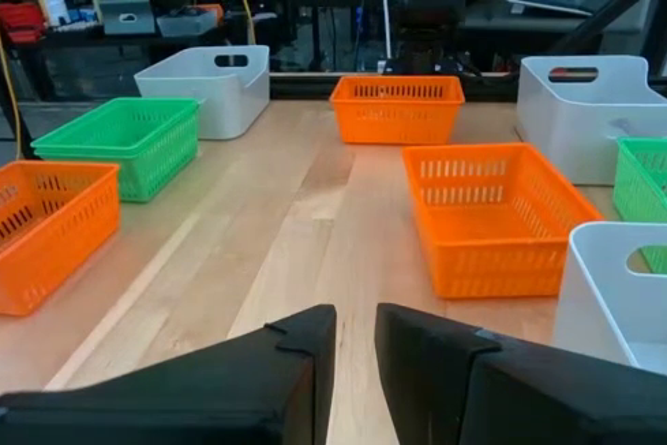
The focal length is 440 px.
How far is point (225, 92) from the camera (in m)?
0.556
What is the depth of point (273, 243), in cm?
40.1
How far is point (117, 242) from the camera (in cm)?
40.6
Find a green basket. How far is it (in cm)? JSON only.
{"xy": [135, 122], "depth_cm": 54.9}
